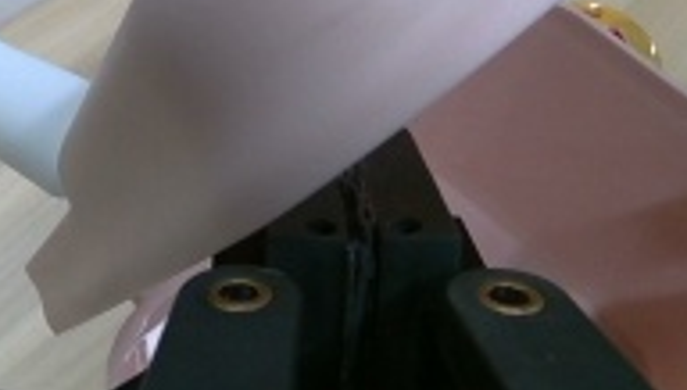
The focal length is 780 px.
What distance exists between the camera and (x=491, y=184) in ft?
1.225

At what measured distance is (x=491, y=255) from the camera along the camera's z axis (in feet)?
1.240

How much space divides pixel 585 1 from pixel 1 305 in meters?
0.375

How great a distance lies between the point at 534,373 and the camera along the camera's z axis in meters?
0.066

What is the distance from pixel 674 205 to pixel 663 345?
0.072 meters

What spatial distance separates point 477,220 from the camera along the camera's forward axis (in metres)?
0.384

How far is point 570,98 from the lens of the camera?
0.314m

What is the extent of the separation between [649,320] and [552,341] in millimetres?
311

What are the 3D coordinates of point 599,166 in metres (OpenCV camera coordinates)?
(0.102, -0.012, 0.326)

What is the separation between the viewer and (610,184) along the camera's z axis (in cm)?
32.8

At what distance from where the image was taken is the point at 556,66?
30.8 centimetres

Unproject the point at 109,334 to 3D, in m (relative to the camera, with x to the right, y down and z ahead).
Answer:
(-0.097, 0.058, 0.318)

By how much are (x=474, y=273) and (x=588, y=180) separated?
270mm

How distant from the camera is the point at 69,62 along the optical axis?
37.7cm

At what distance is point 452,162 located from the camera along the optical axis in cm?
37.9

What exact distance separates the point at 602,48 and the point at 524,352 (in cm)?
24.5

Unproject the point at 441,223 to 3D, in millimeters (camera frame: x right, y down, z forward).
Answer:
(10, 3, 86)
